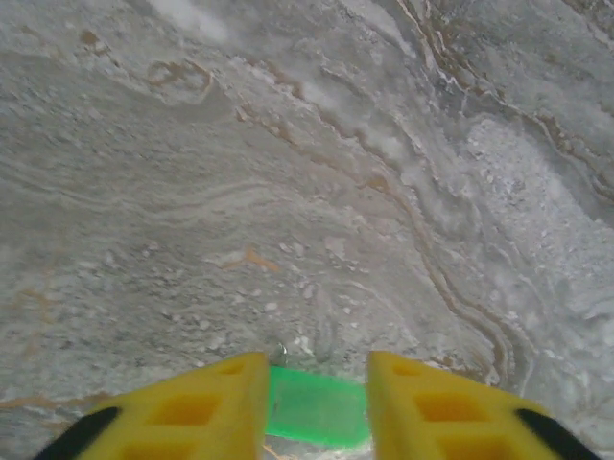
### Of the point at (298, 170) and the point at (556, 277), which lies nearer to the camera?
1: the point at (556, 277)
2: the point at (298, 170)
2

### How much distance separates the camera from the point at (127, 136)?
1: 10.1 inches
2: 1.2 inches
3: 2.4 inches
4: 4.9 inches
4

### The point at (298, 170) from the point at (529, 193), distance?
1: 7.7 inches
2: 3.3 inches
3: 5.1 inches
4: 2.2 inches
3

